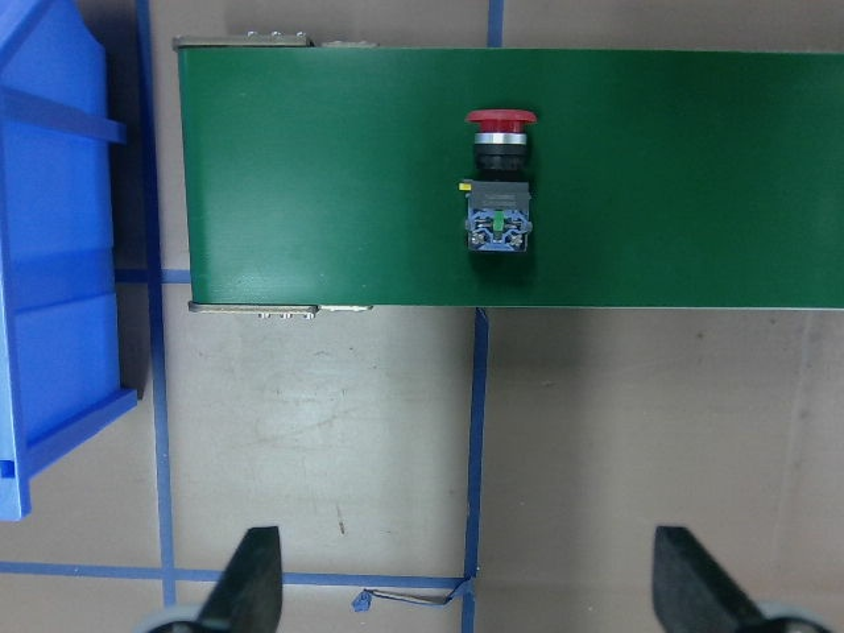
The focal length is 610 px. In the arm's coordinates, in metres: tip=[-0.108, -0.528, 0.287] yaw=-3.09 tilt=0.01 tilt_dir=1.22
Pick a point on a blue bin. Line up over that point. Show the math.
Blue bin: at (62, 394)
Going straight down, the gripper lands at: (446, 347)
Offset right in the image ~ -0.242 m
Offset up in the image ~ -0.012 m
Image right, in the arm's axes = (cos(yaw), sin(yaw)) = (cos(-3.09), sin(-3.09)) = (-0.999, -0.052)
Image up, in the arm's axes = (-sin(yaw), cos(yaw)) = (0.052, -0.999)
Move = offset right * image right + offset up * image up = -0.242 * (-0.999, -0.052) + (-0.012) * (0.052, -0.999) = (0.241, 0.025) m
New position = tip + move = (-0.108, -0.528) + (0.241, 0.025) = (0.133, -0.503) m
Length of the move = sqrt(0.241**2 + 0.025**2) = 0.242 m
Lined up before the move (within 0.02 m)? 0.242 >= 0.02, so no
